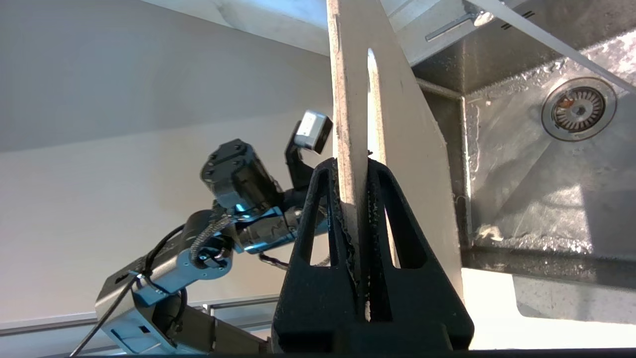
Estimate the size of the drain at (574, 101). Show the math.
Actual size: about 11.2 cm
Edge pixels: (565, 82), (592, 135)
Size in the image = sqrt((592 - 565)^2 + (135 - 82)^2) = 59 px
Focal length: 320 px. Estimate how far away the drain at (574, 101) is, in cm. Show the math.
Depth = focal length * actual size / size in the image = 320 * 11.2 / 59 = 60.7 cm
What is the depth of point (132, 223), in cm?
57.7
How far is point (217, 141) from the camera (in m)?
0.670
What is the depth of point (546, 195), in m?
0.609
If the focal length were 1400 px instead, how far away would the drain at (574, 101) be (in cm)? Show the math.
Depth = focal length * actual size / size in the image = 1400 * 11.2 / 59 = 265.8 cm
